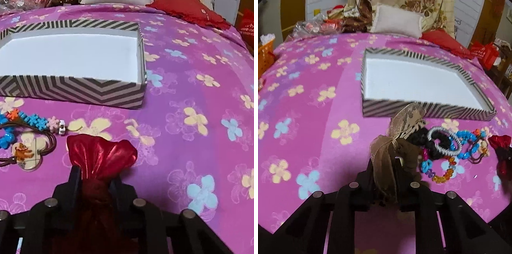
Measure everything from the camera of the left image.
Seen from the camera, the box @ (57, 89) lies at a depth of sixteen centimetres.
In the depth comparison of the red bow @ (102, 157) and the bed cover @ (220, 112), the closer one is the red bow.
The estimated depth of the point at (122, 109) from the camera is eighteen centimetres.
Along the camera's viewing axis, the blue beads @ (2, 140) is thirteen centimetres out.
